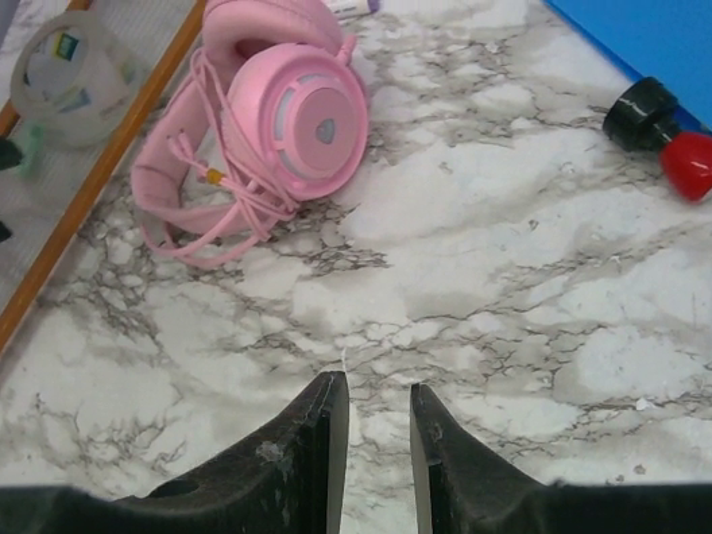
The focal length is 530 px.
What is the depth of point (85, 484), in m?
0.426
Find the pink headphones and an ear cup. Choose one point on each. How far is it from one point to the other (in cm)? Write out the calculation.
Pink headphones: at (273, 84), depth ~ 33.0 cm
Ear cup: at (297, 100), depth ~ 33.3 cm
Difference across the image ~ 1.7 cm
Depth difference = 33.3 - 33.0 = 0.3 cm
Distance = sqrt(difference across the image**2 + depth difference**2) = sqrt(1.7**2 + 0.3**2) = 1.7 cm
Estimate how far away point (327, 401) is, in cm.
12.8
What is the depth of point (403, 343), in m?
0.365
